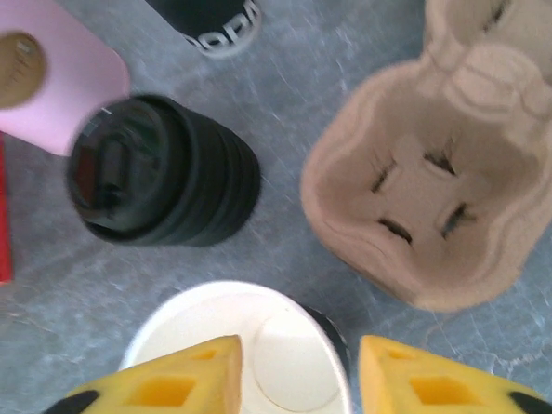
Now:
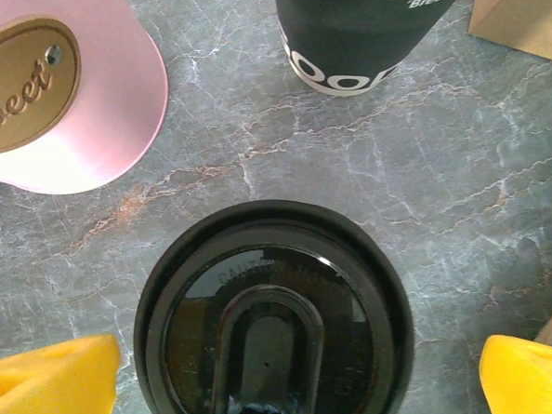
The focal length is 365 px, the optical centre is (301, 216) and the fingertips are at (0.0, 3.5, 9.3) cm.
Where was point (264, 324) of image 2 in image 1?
[110, 144]
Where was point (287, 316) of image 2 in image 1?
[119, 139]
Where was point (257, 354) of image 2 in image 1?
[108, 159]
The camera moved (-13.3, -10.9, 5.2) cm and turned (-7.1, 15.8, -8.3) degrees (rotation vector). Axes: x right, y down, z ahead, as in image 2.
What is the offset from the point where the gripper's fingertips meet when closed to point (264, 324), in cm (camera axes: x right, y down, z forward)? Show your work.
Match in image 1: (110, 144)
Lens distortion: small
Without the rotation = (110, 144) rotated by (7.1, -15.8, 8.3) degrees = (-36, 31)
Parallax in x = -36 - 264 = -300 px
Pixels from centre = -36 - 301 = -337 px
Depth = (focal length * move right - pixels from centre * move ahead) / parallax = (365 * (-13.3) - (-337) * 5.2) / (-300) = (-4854.5 - (-1752.4)) / (-300) = -3102.1 / (-300) = 10.3 cm
Right of the camera = (x - centre x) * depth / focal length = (264 - 301) * 10.3 / 365 = -1.0 cm
Down from the camera = (y - centre y) * depth / focal length = (324 - 216) * 10.3 / 365 = 3.0 cm
From the fingertips = (right, down, depth) - fingertips = (-1.0, 3.0, 10.3) - (0.0, 3.5, 9.3) = (-1.0, -0.5, 1.0) cm
Between the fingers? maybe
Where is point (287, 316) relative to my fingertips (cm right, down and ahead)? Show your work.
Match in image 1: (119, 139)
Lens distortion: small
Without the rotation = (119, 139) rotated by (7.1, -15.8, 8.3) degrees = (-22, 27)
Parallax in x = -22 - 287 = -309 px
Pixels from centre = -22 - 301 = -323 px
Depth = (focal length * move right - pixels from centre * move ahead) / parallax = (365 * (-13.3) - (-323) * 5.2) / (-309) = (-4854.5 - (-1679.6)) / (-309) = -3174.9 / (-309) = 10.3 cm
Right of the camera = (x - centre x) * depth / focal length = (287 - 301) * 10.3 / 365 = -0.4 cm
Down from the camera = (y - centre y) * depth / focal length = (316 - 216) * 10.3 / 365 = 2.8 cm
From the fingertips = (right, down, depth) - fingertips = (-0.4, 2.8, 10.3) - (0.0, 3.5, 9.3) = (-0.4, -0.7, 1.0) cm
Between the fingers? maybe
